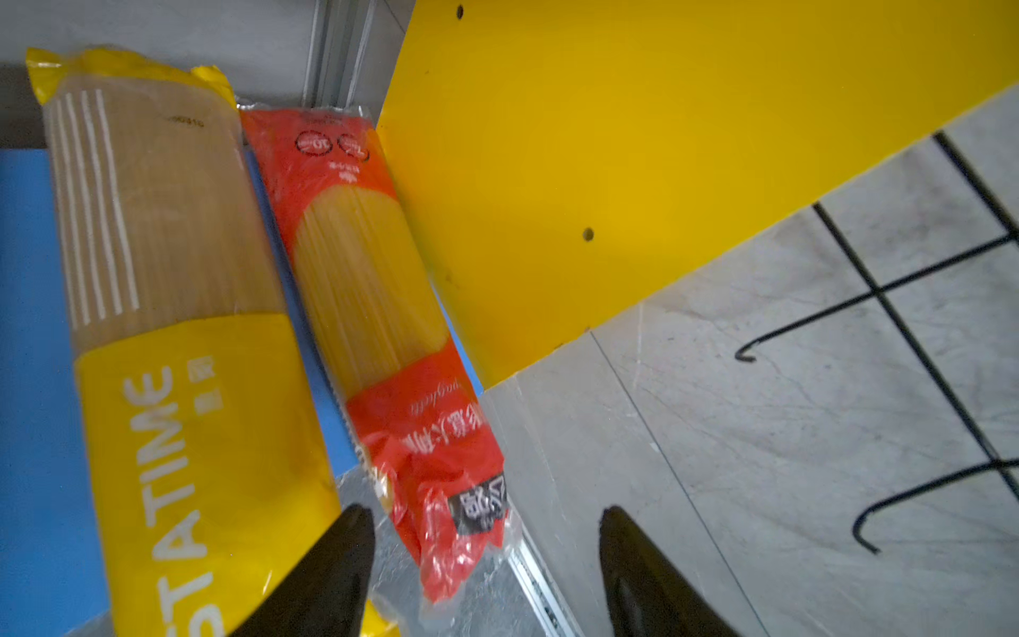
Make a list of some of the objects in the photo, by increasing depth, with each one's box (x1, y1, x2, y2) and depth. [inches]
- yellow pasta package: [27, 49, 340, 637]; 5.3 in
- yellow panel: [379, 0, 1019, 386]; 6.5 in
- red spaghetti package: [242, 108, 508, 602]; 7.7 in

